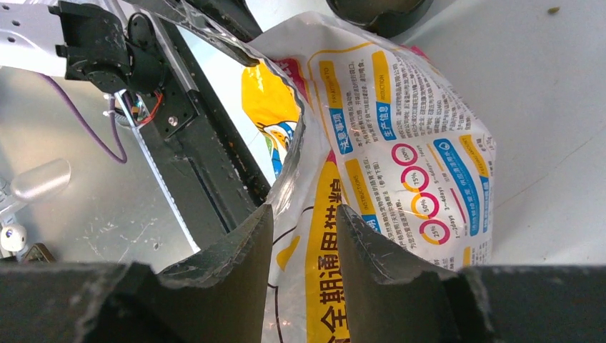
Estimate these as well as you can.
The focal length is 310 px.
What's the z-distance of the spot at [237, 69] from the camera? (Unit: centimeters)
The camera is 44.7 centimeters from the spot at [237, 69].

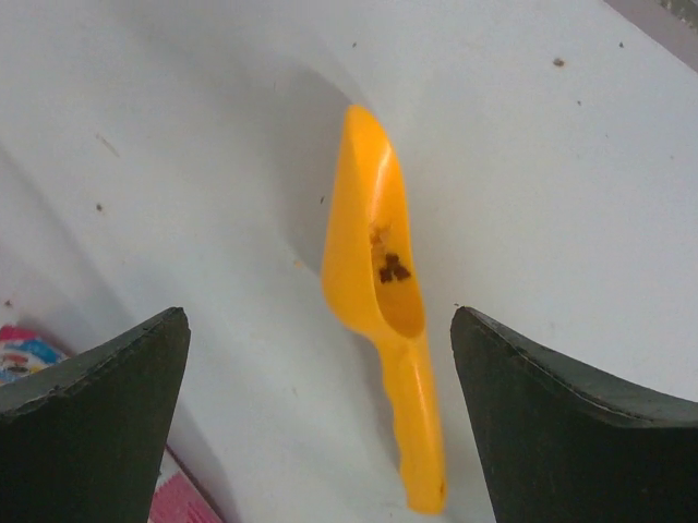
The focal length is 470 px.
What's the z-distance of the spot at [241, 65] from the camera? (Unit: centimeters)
The camera is 28.2 centimeters from the spot at [241, 65].

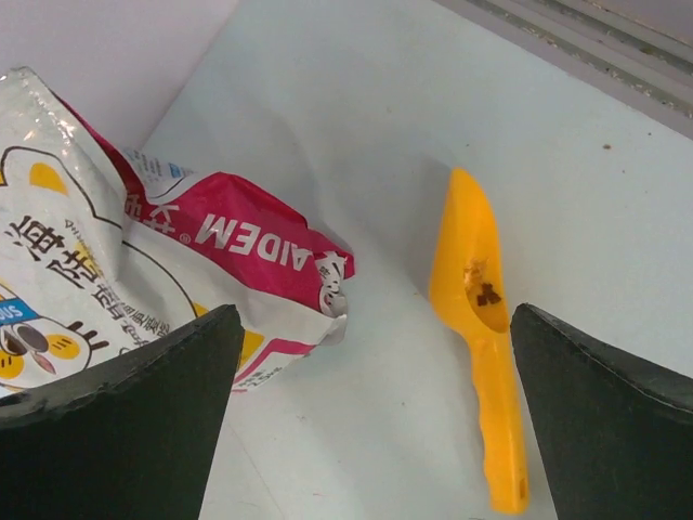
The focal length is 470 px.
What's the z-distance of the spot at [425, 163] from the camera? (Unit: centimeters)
The camera is 39.3 centimeters from the spot at [425, 163].

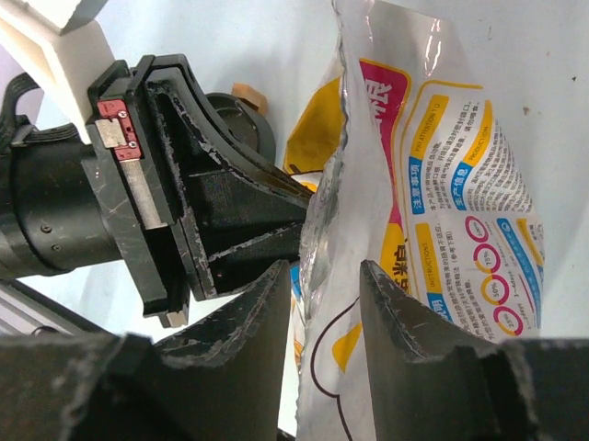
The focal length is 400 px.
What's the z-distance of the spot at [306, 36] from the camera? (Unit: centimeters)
The camera is 46.6 centimeters from the spot at [306, 36].

